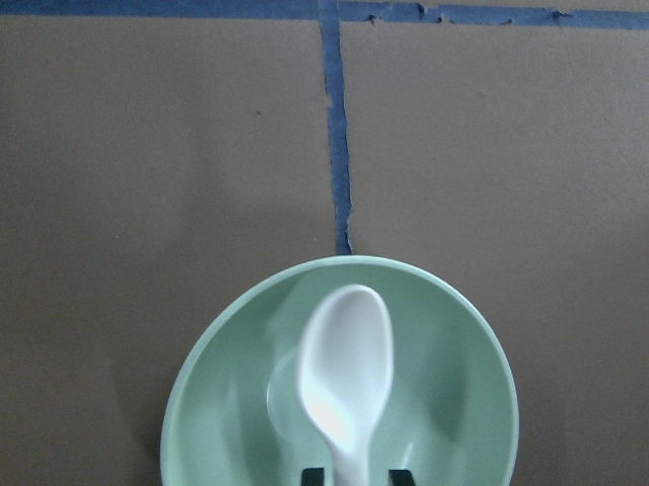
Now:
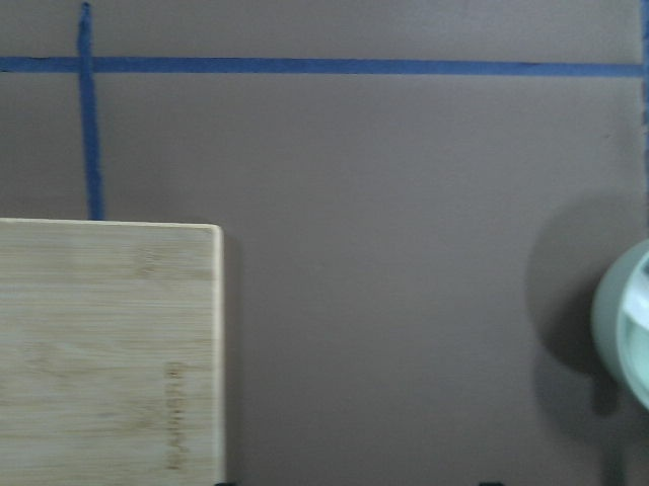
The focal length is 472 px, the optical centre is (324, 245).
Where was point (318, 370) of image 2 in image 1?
out of view
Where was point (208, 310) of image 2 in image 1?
out of view
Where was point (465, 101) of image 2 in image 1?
out of view
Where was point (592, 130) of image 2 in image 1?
[232, 101]
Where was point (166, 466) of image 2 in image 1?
out of view
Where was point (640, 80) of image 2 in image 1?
[314, 24]
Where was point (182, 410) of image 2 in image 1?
out of view
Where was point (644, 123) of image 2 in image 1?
[325, 90]
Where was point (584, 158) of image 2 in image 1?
[219, 147]
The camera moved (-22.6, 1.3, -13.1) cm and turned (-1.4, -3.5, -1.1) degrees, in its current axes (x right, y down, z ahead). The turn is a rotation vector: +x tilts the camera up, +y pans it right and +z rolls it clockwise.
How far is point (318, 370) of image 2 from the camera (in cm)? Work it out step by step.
In image 1: out of view, so can't triangulate
Depth by eye ≈ 32.4 cm
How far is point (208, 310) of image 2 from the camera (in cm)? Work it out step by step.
In image 1: out of view, so can't triangulate
Depth by eye ≈ 30.1 cm
